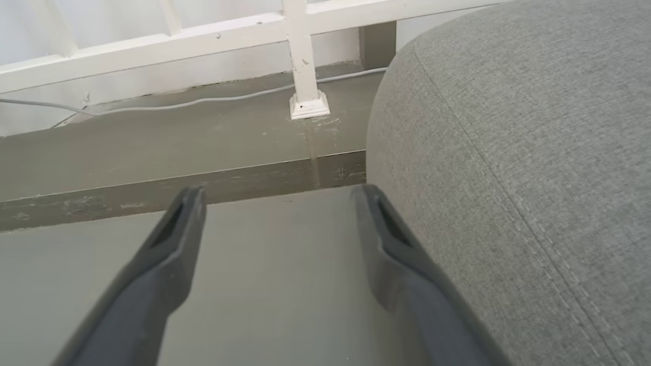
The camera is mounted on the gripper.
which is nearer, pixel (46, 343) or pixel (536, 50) pixel (536, 50)
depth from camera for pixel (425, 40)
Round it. 33 cm
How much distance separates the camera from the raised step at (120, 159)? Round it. 66 cm
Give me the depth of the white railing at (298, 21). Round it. 59 cm
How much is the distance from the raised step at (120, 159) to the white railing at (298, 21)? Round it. 41 cm
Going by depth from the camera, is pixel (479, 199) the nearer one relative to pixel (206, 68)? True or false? true
